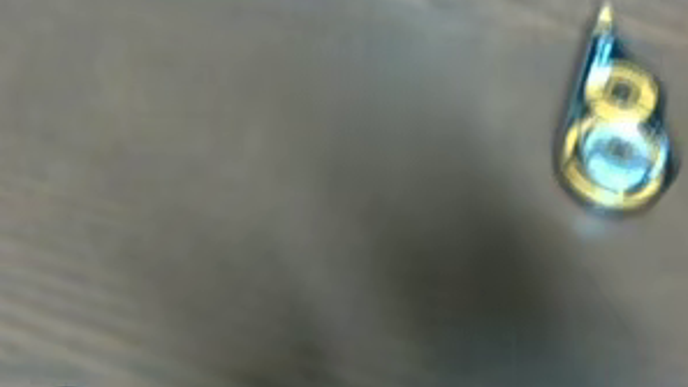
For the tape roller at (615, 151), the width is 38 millimeters.
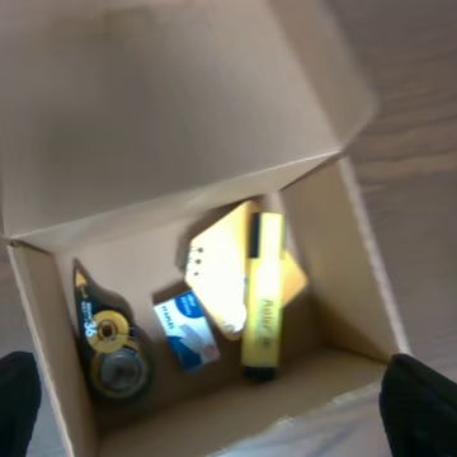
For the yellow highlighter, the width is 24 millimeters.
